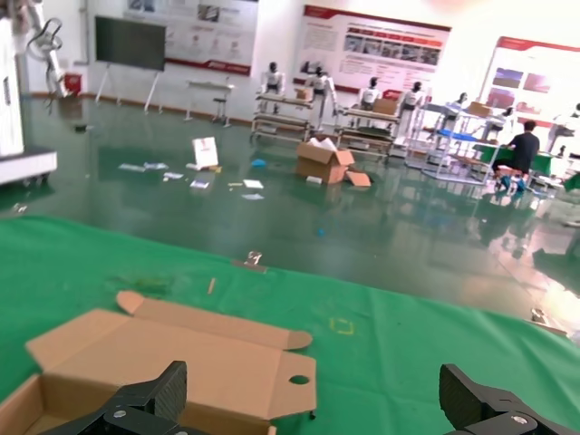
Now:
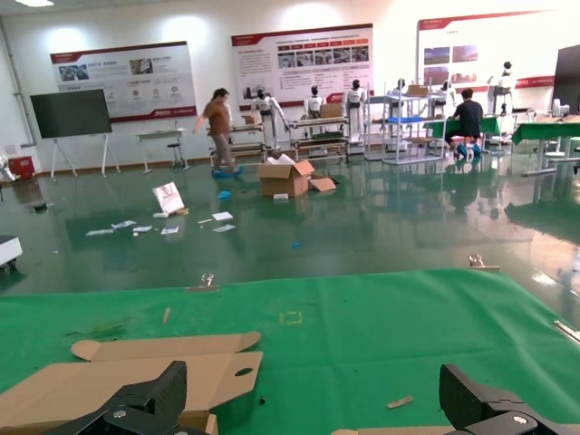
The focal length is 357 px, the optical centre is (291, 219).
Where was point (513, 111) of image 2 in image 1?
[570, 155]
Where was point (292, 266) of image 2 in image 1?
[311, 253]
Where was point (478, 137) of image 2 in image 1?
[527, 173]
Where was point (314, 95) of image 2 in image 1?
[371, 86]
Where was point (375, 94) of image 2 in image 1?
[433, 102]
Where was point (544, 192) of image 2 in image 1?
[576, 246]
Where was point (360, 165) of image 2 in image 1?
[397, 169]
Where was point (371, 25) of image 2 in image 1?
[449, 29]
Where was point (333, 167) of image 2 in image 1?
[370, 163]
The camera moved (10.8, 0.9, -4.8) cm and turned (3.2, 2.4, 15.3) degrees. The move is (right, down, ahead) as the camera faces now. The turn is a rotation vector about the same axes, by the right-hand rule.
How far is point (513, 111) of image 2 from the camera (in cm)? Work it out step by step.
In image 1: (570, 155)
Lens distortion: small
Without the rotation = (570, 155) rotated by (-3.2, -2.4, -15.3) degrees = (521, 111)
Parallax in x = 521 − 513 = 8 px, too small to triangulate
Depth by eye ≈ 602.1 cm
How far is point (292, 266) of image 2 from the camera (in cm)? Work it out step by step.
In image 1: (311, 253)
Lens distortion: small
Without the rotation = (311, 253) rotated by (-3.2, -2.4, -15.3) degrees = (307, 268)
Parallax in x = 307 − 292 = 15 px
Pixels from centre = 307 − 291 = 16 px
Depth = (focal length × move right − pixels from centre × move ahead) / parallax = (357 × 10.8 − 16 × (-4.8)) / 15 = (3855.6 − (-76.8)) / 15 = 3932.4 / 15 = 262.2 cm
